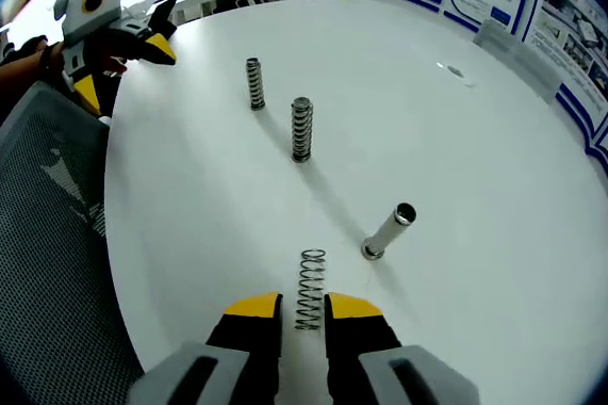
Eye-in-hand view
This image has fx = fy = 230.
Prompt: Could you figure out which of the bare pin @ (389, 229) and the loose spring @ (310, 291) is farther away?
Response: The loose spring.

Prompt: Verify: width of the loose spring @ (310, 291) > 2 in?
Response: No.

